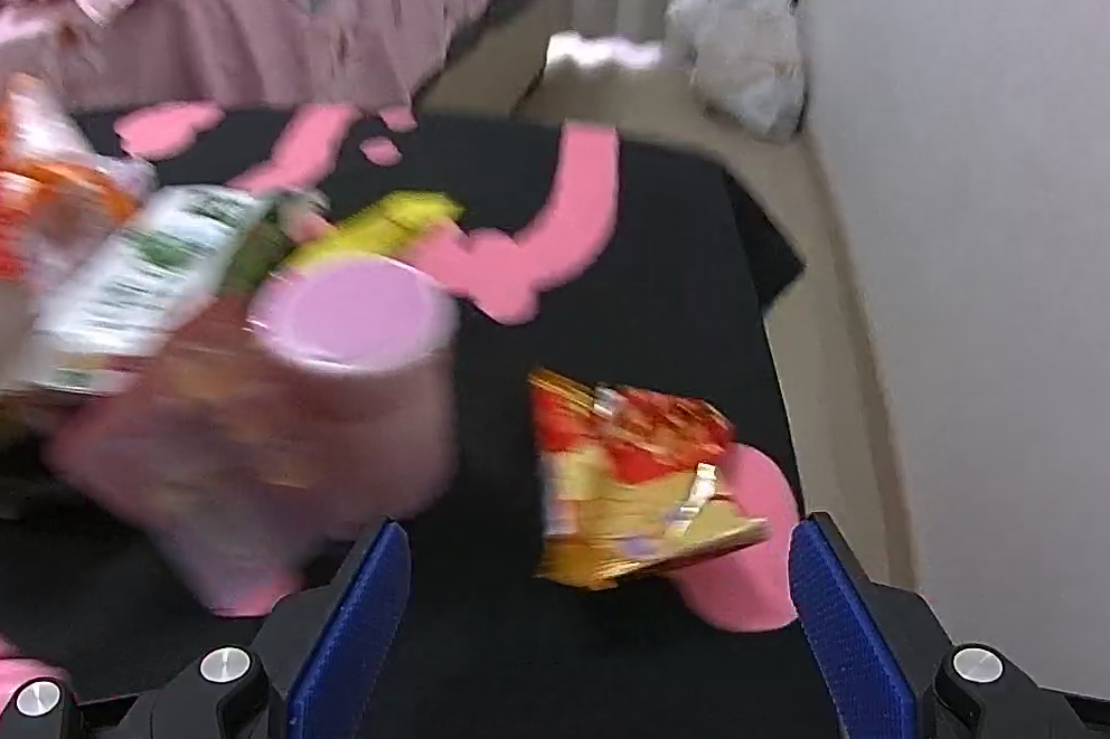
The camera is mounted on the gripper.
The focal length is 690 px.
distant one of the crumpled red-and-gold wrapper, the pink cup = crumpled red-and-gold wrapper
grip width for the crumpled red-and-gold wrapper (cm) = 5.5
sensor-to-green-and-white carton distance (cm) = 20.6
